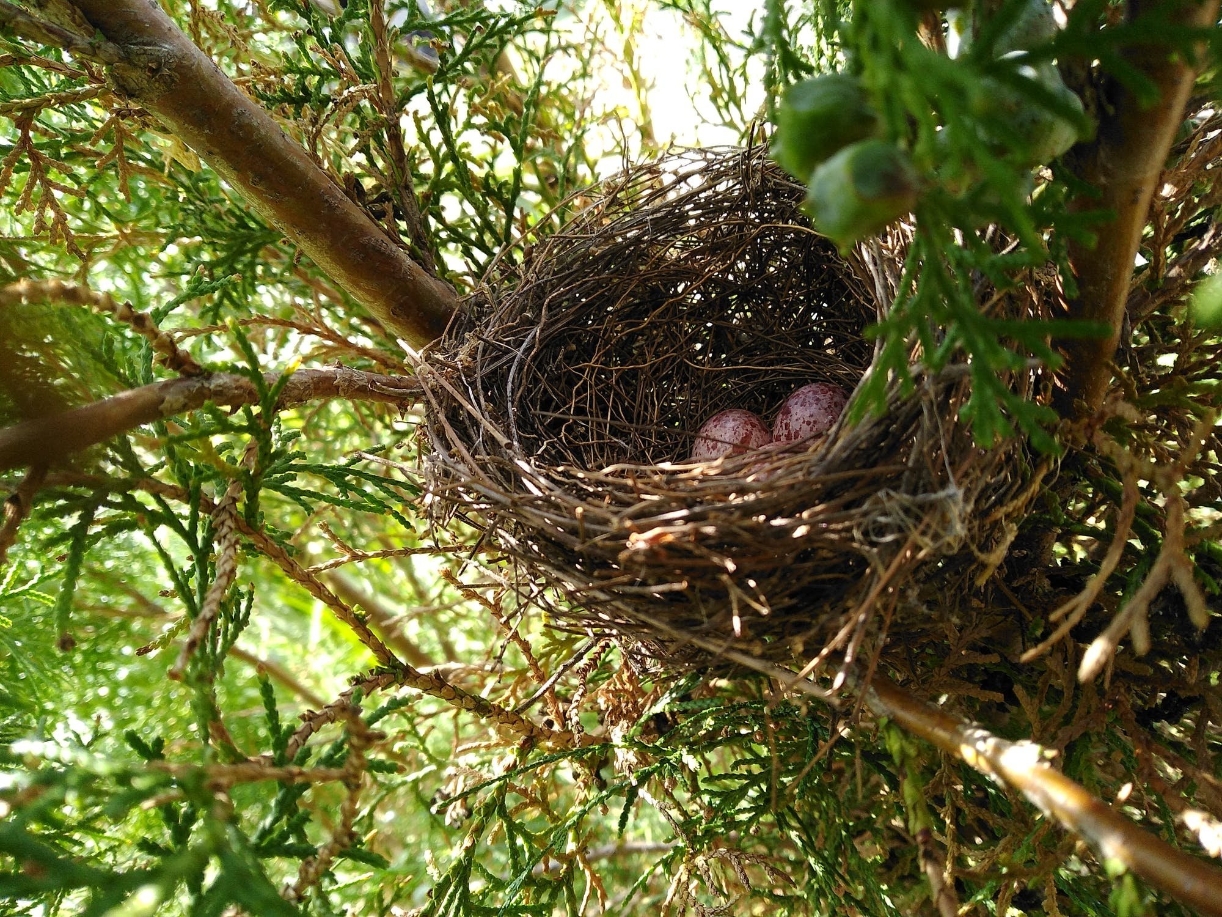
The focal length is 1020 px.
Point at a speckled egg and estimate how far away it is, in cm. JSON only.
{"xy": [729, 435], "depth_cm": 26.3}
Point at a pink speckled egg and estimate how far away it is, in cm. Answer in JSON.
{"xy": [809, 412], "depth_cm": 25.3}
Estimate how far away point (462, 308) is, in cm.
26.8
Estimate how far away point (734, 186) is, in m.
0.266
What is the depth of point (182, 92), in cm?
21.7
